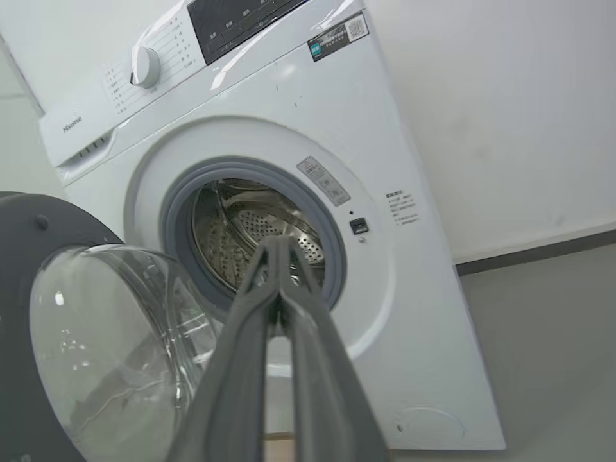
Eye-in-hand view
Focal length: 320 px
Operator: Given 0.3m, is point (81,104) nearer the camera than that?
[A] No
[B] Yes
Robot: A
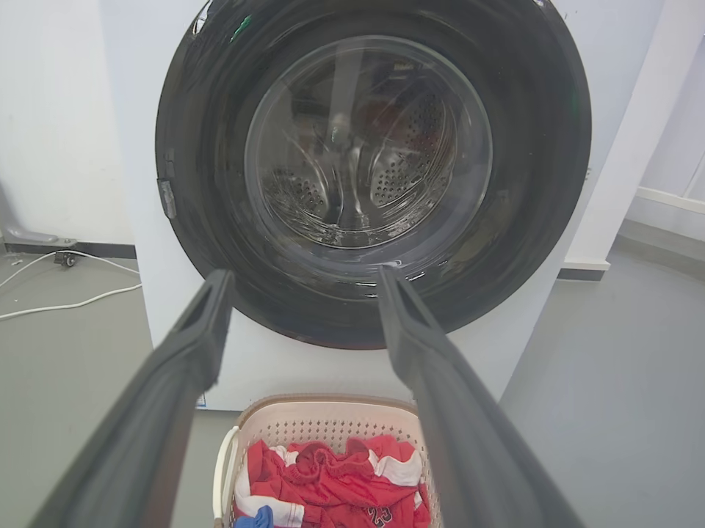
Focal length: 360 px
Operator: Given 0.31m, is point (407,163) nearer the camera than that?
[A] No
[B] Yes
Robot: A
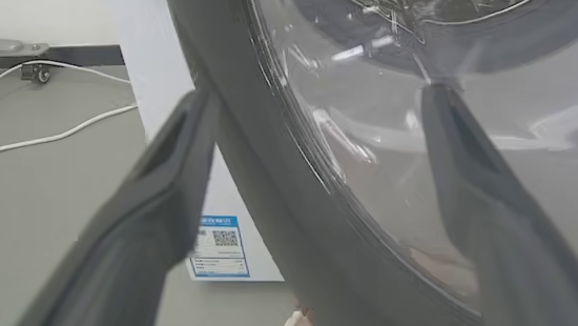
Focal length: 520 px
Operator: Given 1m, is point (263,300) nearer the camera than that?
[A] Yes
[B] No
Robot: A
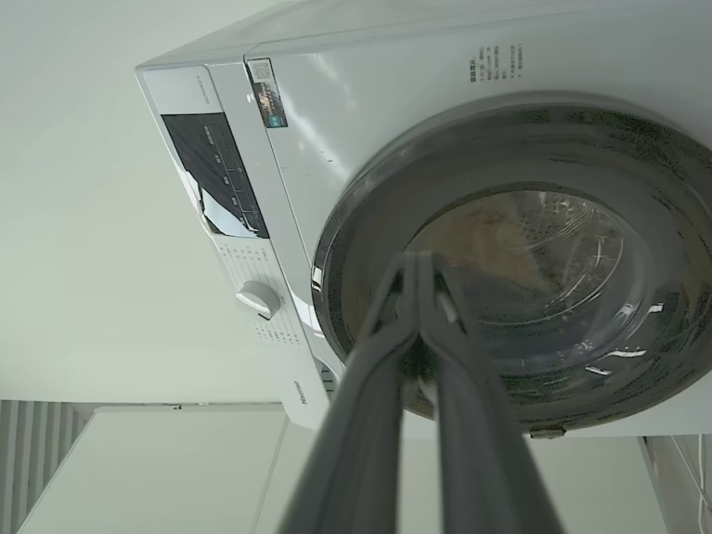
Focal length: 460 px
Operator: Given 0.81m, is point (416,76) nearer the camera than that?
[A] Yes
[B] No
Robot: A
